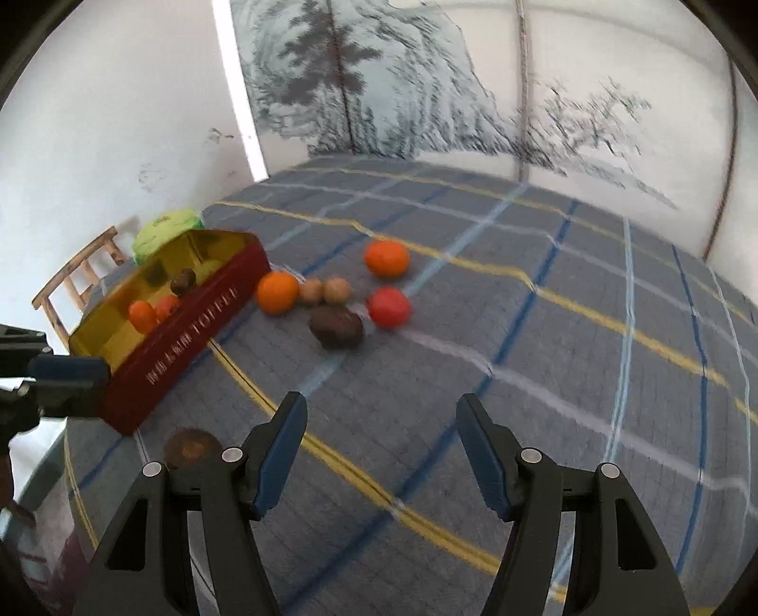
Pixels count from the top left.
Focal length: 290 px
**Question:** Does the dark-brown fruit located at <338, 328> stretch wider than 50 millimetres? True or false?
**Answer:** false

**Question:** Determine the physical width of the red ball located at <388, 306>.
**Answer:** The red ball located at <388, 306>: about 30 millimetres.

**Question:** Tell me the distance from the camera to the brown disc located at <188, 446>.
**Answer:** Somewhere near 135 millimetres.

